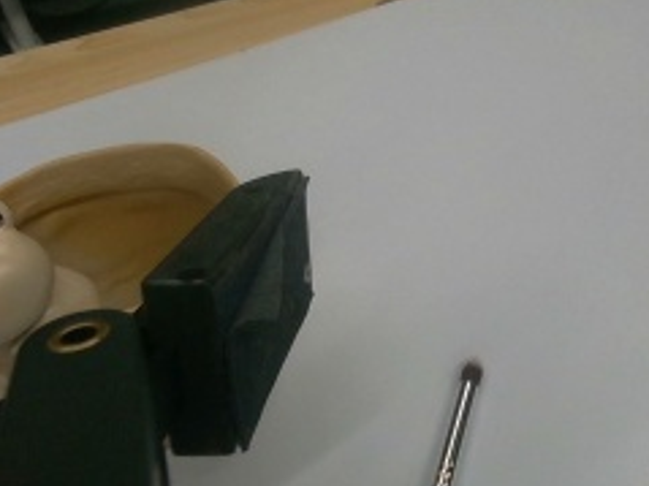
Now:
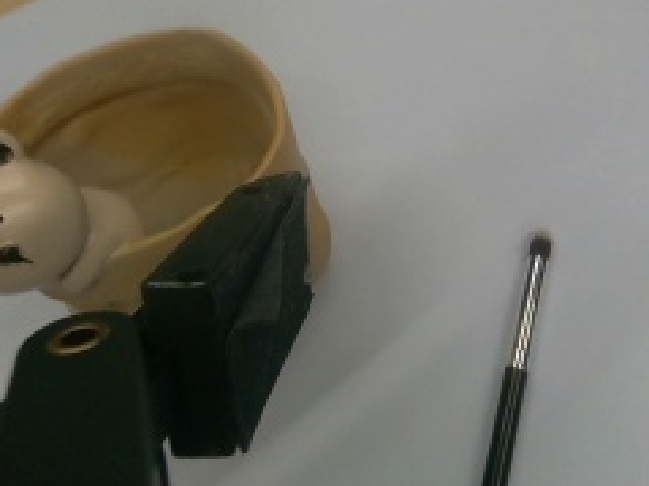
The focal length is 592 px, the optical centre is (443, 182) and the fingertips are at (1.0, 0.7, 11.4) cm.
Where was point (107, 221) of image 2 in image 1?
[68, 299]
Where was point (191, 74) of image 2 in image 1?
[168, 183]
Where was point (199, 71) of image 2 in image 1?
[176, 182]
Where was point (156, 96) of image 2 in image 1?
[131, 200]
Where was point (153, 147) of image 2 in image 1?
[117, 250]
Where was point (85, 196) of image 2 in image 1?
[56, 272]
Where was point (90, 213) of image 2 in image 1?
[56, 288]
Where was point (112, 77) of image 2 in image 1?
[96, 178]
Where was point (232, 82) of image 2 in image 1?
[204, 194]
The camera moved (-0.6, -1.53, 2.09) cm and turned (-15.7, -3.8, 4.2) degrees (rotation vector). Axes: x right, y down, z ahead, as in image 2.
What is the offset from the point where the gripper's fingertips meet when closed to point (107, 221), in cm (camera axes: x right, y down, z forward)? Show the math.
Same point in image 1: (68, 299)
Lens distortion: small
Without the rotation = (68, 299) rotated by (15.7, 3.8, -4.2) degrees = (131, 158)
Parallax in y = 158 - 221 = -63 px
Pixels from centre = 158 - 182 = -24 px
Depth = (focal length · move down - pixels from centre · move ahead) / parallax = (592 · (-1.53) - (-24) · 2.09) / (-63) = (-905.76 - (-50.16)) / (-63) = -855.6 / (-63) = 13.6 cm
Right of the camera = (x - centre x) · depth / focal length = (107 - 443) · 13.6 / 592 = -7.7 cm
Down from the camera = (y - centre y) · depth / focal length = (221 - 182) · 13.6 / 592 = 0.9 cm
Offset = (right, down, depth) - fingertips = (-7.7, 0.9, 13.6) - (1.0, 0.7, 11.4) = (-8.7, 0.2, 2.2) cm
Between the fingers? no
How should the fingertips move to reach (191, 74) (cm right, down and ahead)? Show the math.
Same point in image 1: (168, 183)
Lens distortion: small
Without the rotation = (168, 183) rotated by (15.7, 3.8, -4.2) degrees = (201, 38)
Parallax in y = 38 - 74 = -36 px
Pixels from centre = 38 - 182 = -144 px
Depth = (focal length · move down - pixels from centre · move ahead) / parallax = (592 · (-1.53) - (-144) · 2.09) / (-36) = (-905.76 - (-300.96)) / (-36) = -604.8 / (-36) = 16.8 cm
Right of the camera = (x - centre x) · depth / focal length = (191 - 443) · 16.8 / 592 = -7.2 cm
Down from the camera = (y - centre y) · depth / focal length = (74 - 182) · 16.8 / 592 = -3.1 cm
Offset = (right, down, depth) - fingertips = (-7.2, -3.1, 16.8) - (1.0, 0.7, 11.4) = (-8.2, -3.8, 5.4) cm
Between the fingers? no
